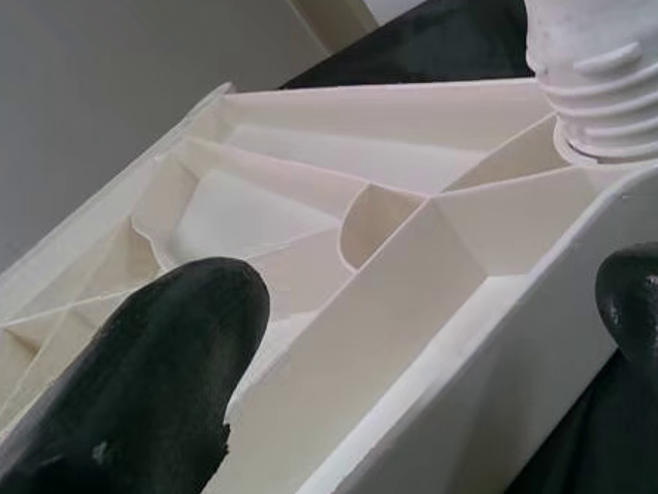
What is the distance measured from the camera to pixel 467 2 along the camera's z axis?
0.44 m

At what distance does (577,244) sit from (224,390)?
0.282 feet

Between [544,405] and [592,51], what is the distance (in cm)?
8.6

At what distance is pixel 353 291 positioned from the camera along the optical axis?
7.19 inches

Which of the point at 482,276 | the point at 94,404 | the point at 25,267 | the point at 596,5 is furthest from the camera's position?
the point at 25,267

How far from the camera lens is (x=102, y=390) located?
0.222ft

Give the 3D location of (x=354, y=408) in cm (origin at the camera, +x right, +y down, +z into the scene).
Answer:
(0.8, 4.7, 18.0)

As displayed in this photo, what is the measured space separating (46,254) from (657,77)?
1.272ft

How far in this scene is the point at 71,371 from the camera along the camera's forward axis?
0.247ft

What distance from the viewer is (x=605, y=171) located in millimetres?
142

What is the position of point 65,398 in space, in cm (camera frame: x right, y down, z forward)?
(-2.8, 1.6, 6.9)

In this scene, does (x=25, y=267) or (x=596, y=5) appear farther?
(x=25, y=267)

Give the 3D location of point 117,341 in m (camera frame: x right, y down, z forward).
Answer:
(-0.025, 0.011, 0.076)

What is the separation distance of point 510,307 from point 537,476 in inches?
1.77

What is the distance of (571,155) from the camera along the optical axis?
6.16 inches

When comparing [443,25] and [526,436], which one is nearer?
[526,436]

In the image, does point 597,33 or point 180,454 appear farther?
point 597,33

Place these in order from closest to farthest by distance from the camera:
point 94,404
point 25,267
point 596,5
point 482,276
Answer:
point 94,404 < point 596,5 < point 482,276 < point 25,267

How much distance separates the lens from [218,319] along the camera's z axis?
0.09 metres

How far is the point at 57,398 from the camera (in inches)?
2.75

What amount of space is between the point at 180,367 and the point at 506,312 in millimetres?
81

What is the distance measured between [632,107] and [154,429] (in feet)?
0.40

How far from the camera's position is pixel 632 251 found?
0.306ft
